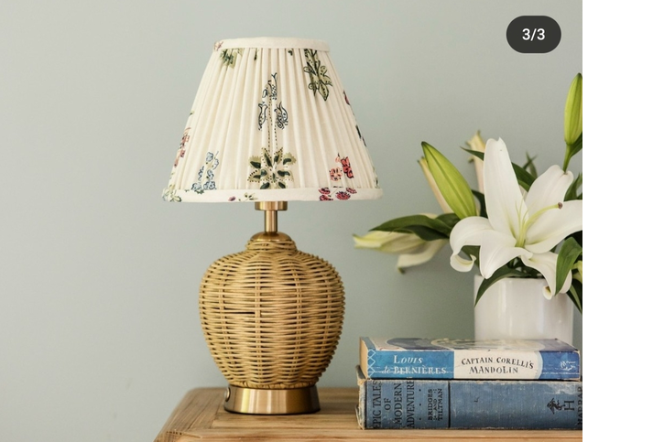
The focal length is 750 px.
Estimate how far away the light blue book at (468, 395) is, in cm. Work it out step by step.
Opposite edges: (358, 398), (582, 412)
Actual size ≈ 25.3 cm
Size in pixels = √((582 - 358)² + (412 - 398)²) = 224 px
Distance = focal length × actual size / size in pixels = 750 × 25.3 / 224 = 84.7 cm
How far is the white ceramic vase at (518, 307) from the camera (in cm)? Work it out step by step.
Opposite edges: (474, 306), (574, 312)
Actual size ≈ 13.3 cm
Size in pixels = √((574 - 474)² + (312 - 306)²) = 100 px
Distance = focal length × actual size / size in pixels = 750 × 13.3 / 100 = 99.8 cm
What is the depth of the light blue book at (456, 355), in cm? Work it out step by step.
Opposite edges: (359, 358), (580, 358)
Actual size ≈ 25.0 cm
Size in pixels = 580 - 359 = 221 px
Distance = focal length × actual size / size in pixels = 750 × 25.0 / 221 = 84.8 cm
